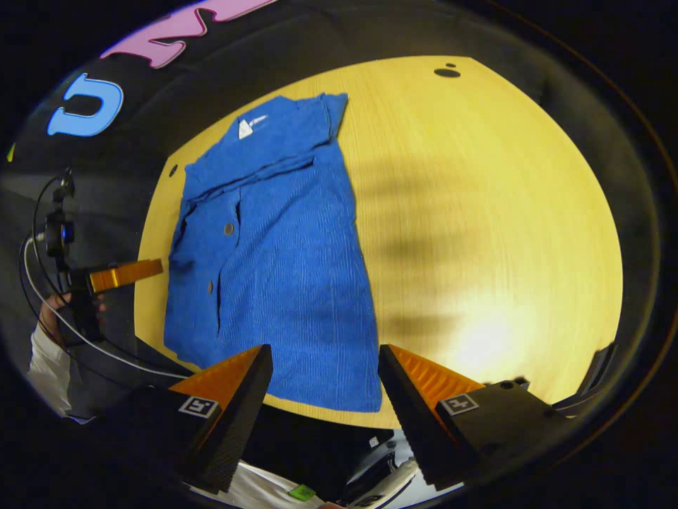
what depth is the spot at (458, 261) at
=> The estimated depth of the spot at (458, 261) from the camera is 8.2 inches.
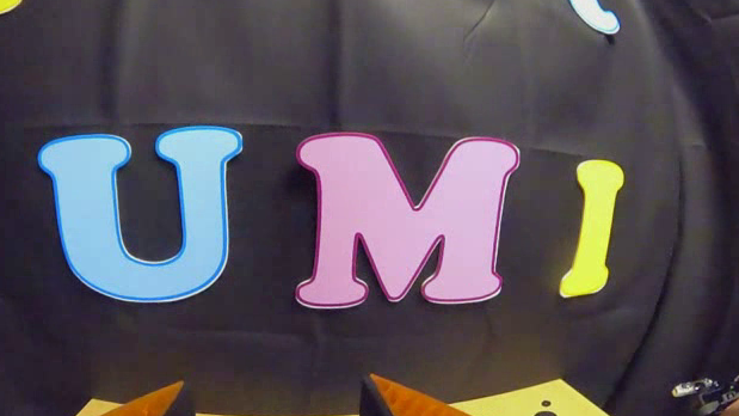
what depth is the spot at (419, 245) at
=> The estimated depth of the spot at (419, 245) from the camera is 23.0 inches.
